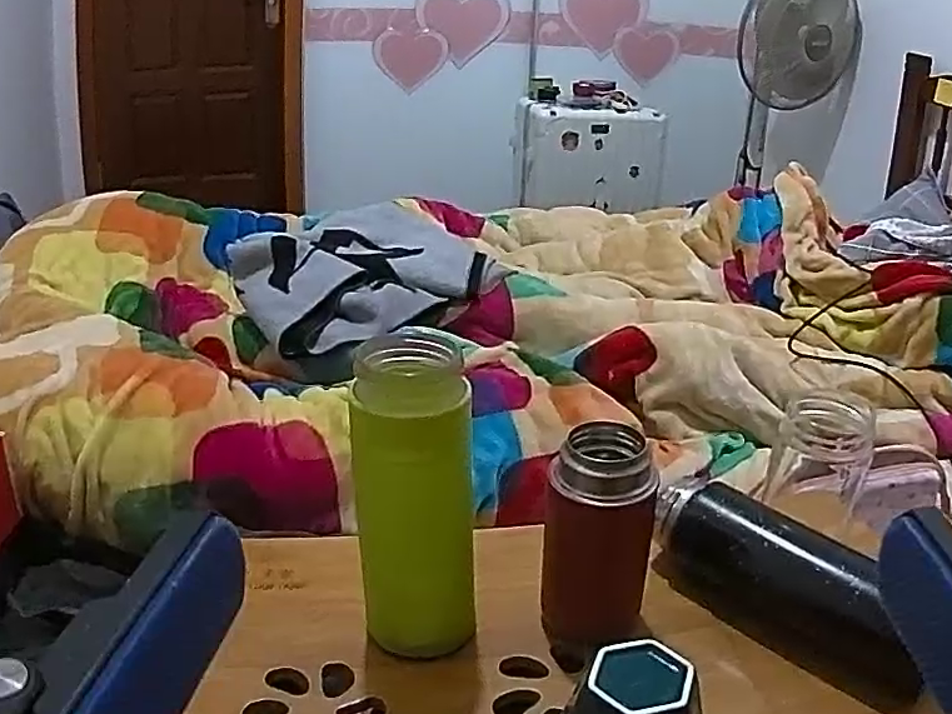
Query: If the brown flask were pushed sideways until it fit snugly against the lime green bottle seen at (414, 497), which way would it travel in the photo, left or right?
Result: left
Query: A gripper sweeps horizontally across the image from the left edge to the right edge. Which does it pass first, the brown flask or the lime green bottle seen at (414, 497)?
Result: the lime green bottle
